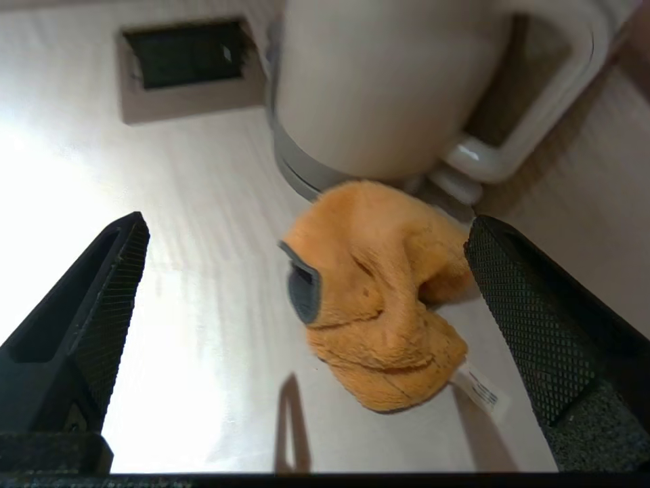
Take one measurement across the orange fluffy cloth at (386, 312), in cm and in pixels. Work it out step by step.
Actual size ≈ 14.6 cm
Endpoints: (363, 182), (403, 407)
Apparent size = √((403 − 363)² + (407 − 182)²) = 229 px
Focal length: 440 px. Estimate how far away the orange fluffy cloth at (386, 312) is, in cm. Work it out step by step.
Distance from the camera = focal length × actual size ÷ apparent size = 440 × 14.6 ÷ 229 = 28.1 cm
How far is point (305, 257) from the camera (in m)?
0.269
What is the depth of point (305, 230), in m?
0.289
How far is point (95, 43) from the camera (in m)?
0.432
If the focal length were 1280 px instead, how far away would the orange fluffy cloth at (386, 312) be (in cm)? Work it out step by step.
Distance from the camera = focal length × actual size ÷ apparent size = 1280 × 14.6 ÷ 229 = 81.6 cm
